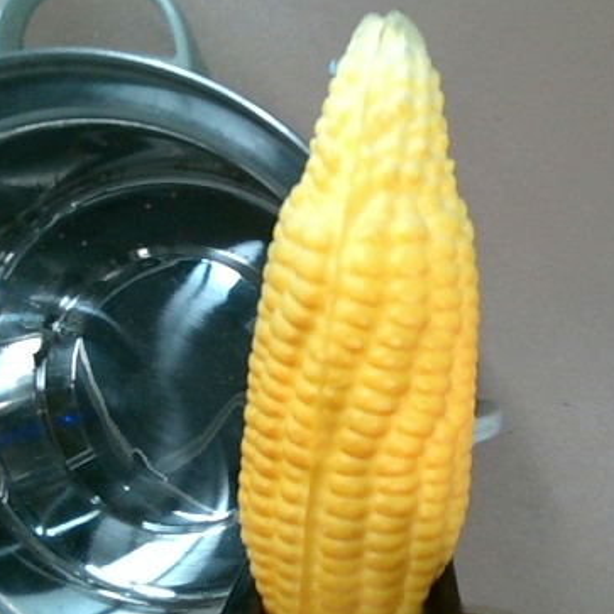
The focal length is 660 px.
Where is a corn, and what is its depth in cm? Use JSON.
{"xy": [362, 369], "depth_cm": 10.6}
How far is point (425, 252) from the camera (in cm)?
10.4
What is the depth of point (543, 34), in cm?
31.8
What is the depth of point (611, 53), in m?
0.316
